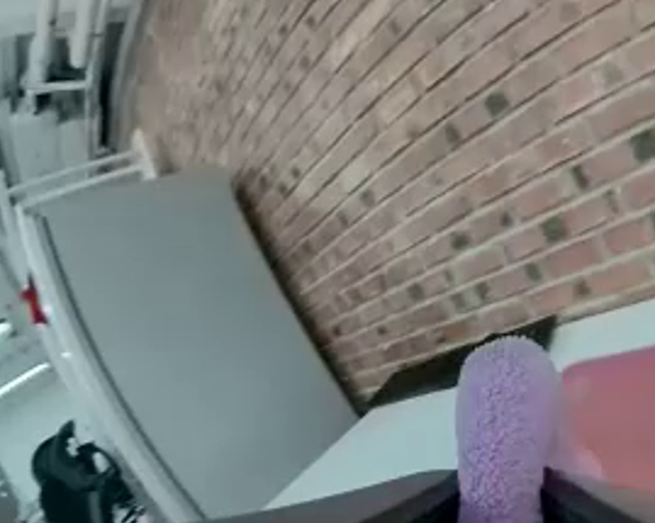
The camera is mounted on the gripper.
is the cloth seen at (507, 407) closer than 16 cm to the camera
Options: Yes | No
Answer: Yes
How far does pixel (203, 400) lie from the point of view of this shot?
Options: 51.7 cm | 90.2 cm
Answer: 90.2 cm
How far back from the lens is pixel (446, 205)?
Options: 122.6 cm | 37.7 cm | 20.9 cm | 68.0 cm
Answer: 68.0 cm
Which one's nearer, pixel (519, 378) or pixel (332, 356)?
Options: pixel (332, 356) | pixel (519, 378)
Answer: pixel (519, 378)
